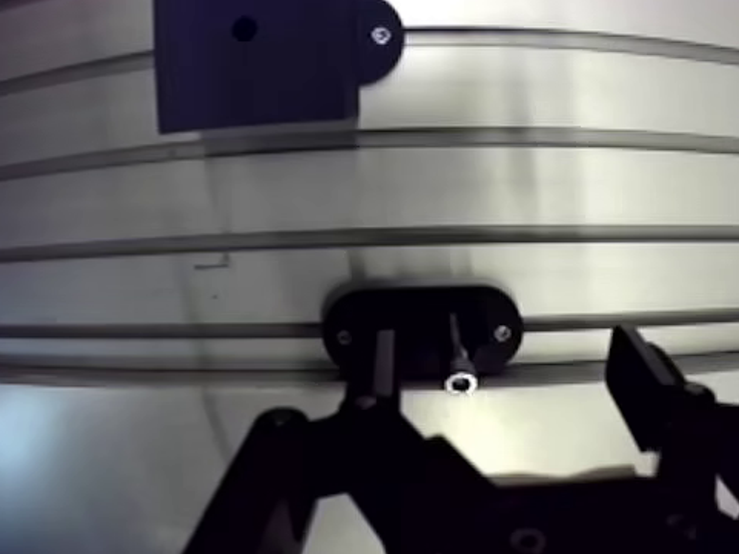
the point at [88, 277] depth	31.2cm.
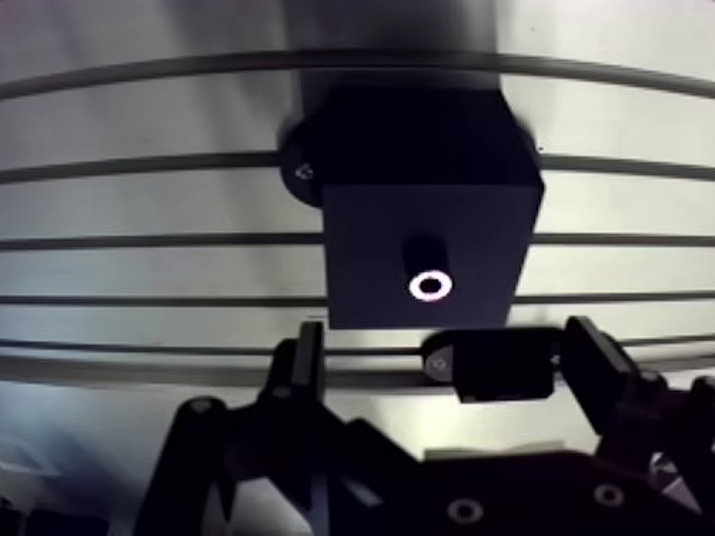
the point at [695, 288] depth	31.6cm.
